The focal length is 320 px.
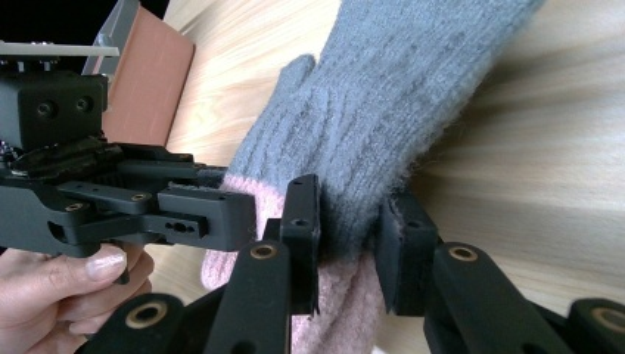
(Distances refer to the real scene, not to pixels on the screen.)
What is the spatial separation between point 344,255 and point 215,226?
0.06 m

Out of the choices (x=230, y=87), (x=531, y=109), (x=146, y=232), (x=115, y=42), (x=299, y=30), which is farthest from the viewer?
(x=115, y=42)

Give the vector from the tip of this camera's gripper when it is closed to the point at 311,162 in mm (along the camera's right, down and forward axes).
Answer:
(-9, -11, -13)

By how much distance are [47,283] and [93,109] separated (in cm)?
8.6

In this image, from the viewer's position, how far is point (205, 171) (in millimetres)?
159

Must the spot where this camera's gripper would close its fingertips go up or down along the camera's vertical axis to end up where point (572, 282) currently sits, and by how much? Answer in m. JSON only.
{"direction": "down", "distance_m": 0.024}

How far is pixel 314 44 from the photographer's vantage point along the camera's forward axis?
221 millimetres

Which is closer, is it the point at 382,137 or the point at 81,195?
the point at 382,137

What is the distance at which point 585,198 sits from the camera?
95 millimetres

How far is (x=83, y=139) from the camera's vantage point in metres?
0.17

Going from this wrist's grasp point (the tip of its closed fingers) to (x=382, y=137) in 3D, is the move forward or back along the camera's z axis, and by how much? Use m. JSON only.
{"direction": "back", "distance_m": 0.025}

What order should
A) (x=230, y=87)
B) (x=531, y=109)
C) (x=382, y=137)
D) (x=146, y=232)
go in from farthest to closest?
(x=230, y=87) > (x=146, y=232) > (x=531, y=109) > (x=382, y=137)

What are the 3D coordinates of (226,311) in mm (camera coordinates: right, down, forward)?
(-14, 22, 51)

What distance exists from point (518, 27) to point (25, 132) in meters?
0.19

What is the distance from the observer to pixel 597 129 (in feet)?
0.32

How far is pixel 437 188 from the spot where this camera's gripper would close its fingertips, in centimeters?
4.3

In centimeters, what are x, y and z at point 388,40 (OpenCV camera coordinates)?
(2.3, -4.2, 9.8)

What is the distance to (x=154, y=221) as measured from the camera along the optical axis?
129mm

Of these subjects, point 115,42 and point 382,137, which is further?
point 115,42

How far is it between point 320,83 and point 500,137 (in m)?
0.07

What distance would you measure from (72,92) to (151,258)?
0.329ft

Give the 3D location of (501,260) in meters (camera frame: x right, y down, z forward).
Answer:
(0.063, 0.028, 0.106)

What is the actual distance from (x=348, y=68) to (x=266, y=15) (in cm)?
22.8

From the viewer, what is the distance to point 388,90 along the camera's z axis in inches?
3.59

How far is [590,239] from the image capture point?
0.09 meters

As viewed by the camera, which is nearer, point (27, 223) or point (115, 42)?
point (27, 223)

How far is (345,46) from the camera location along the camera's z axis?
4.34 inches
